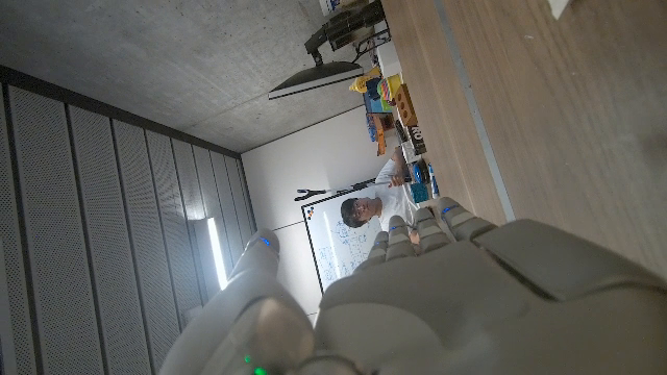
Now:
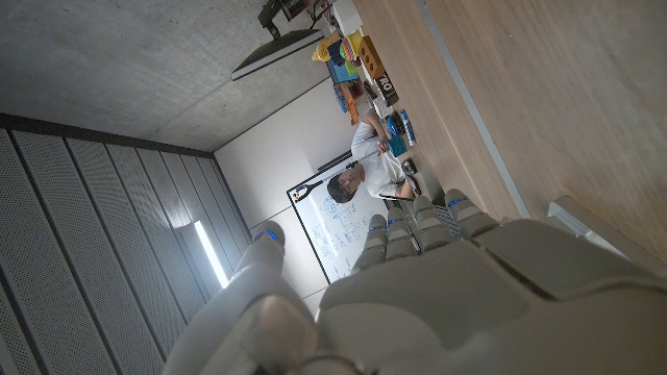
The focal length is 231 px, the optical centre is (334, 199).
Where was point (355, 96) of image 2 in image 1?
[386, 128]
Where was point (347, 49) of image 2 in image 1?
[384, 89]
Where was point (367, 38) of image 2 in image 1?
[405, 85]
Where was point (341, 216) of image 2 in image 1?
[350, 242]
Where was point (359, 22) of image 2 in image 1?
[399, 69]
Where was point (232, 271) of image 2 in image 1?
[234, 273]
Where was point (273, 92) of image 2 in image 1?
[307, 109]
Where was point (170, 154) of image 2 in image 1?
[200, 149]
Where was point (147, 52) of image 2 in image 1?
[199, 57]
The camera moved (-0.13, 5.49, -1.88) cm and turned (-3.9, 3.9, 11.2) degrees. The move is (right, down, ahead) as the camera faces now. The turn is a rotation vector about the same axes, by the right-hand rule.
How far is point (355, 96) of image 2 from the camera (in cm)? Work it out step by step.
In image 1: (386, 128)
Lens distortion: small, but non-square pixels can throw off triangulation
Depth by eye ≈ 199.7 cm
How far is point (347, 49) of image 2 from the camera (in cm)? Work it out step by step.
In image 1: (384, 89)
Lens distortion: small, but non-square pixels can throw off triangulation
Depth by eye ≈ 85.1 cm
